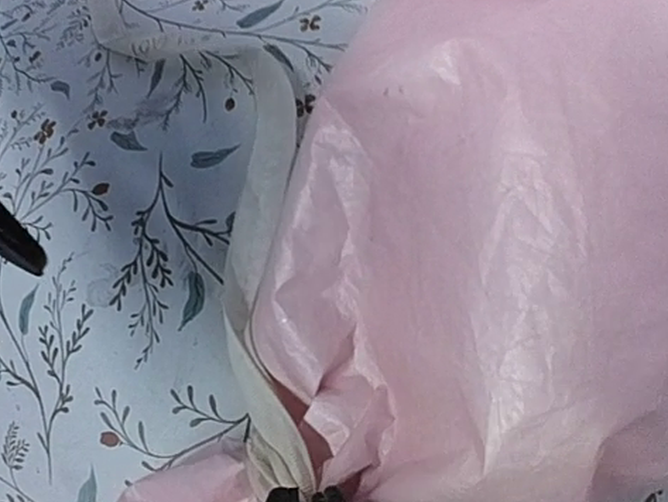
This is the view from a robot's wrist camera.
less depth (pixel (93, 451) vs pixel (336, 2)): Pixel (93, 451).
less depth (pixel (222, 342) vs pixel (28, 71)): Pixel (222, 342).
less depth (pixel (154, 44) vs pixel (331, 410)): Pixel (331, 410).
estimated depth of pixel (58, 113): 27.3 cm.
Euclidean distance pixel (222, 342) to pixel (331, 410): 10.1 cm.
point-to-point distance pixel (336, 2)–pixel (28, 71): 24.2 cm.
